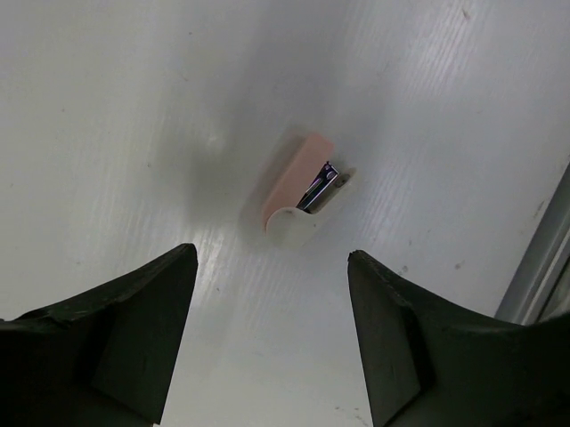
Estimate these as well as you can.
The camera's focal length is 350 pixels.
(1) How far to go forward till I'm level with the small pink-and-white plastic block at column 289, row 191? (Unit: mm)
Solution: About 54 mm.
